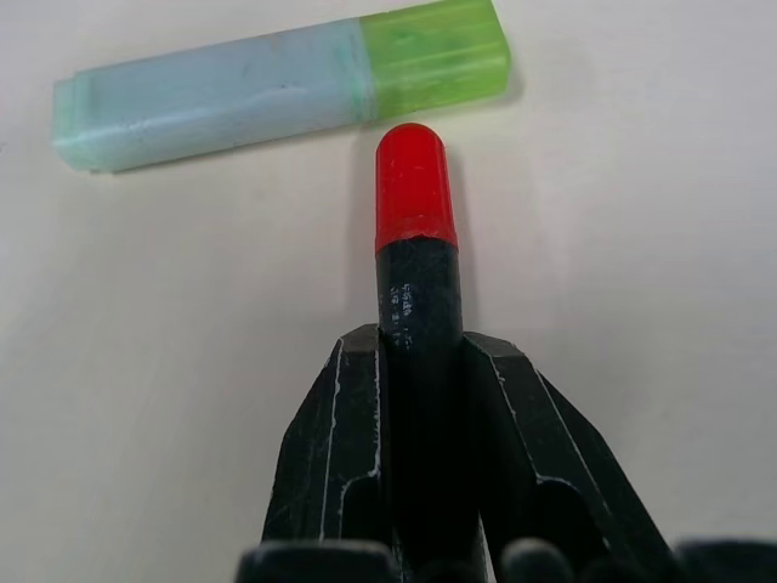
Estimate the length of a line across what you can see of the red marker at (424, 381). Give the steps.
Real size ~ 8.7 cm
Opposite edges: (406, 125), (437, 560)
Apparent size = sqrt((437 - 406)**2 + (560 - 125)**2) = 436 px
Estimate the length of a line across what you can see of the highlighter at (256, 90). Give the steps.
Real size ~ 11.7 cm
Opposite edges: (52, 131), (506, 42)
Apparent size = sqrt((506 - 52)**2 + (131 - 42)**2) = 463 px
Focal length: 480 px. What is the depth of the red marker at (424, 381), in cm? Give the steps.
Distance = focal length * real size / apparent size = 480 * 8.7 / 436 = 9.6 cm
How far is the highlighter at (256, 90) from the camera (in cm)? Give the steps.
Distance = focal length * real size / apparent size = 480 * 11.7 / 463 = 12.1 cm
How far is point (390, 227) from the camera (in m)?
0.100
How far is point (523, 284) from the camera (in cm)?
11.5
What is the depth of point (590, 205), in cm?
12.4
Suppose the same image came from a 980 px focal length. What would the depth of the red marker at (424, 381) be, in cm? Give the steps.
Distance = focal length * real size / apparent size = 980 * 8.7 / 436 = 19.6 cm
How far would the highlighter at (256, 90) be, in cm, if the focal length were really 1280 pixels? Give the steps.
Distance = focal length * real size / apparent size = 1280 * 11.7 / 463 = 32.3 cm
